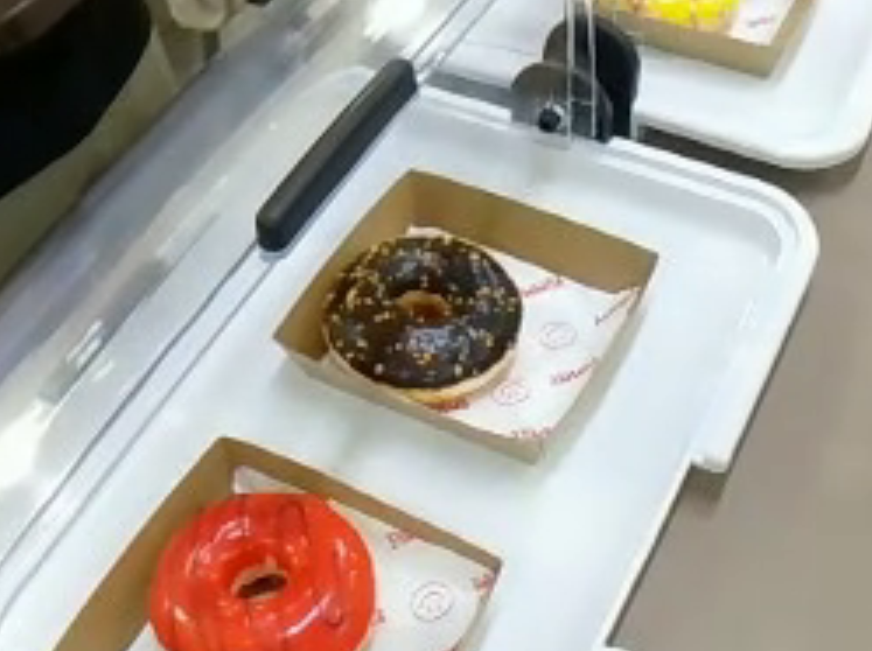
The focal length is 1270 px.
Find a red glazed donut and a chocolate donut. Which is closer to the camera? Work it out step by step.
Red glazed donut: pixel (260, 607), depth ≈ 48.7 cm
Chocolate donut: pixel (421, 313), depth ≈ 59.0 cm
Comparison: 48.7 < 59.0
Closer to the camera: red glazed donut
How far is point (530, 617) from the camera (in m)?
0.52
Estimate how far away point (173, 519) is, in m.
0.52
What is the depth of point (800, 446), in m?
0.58
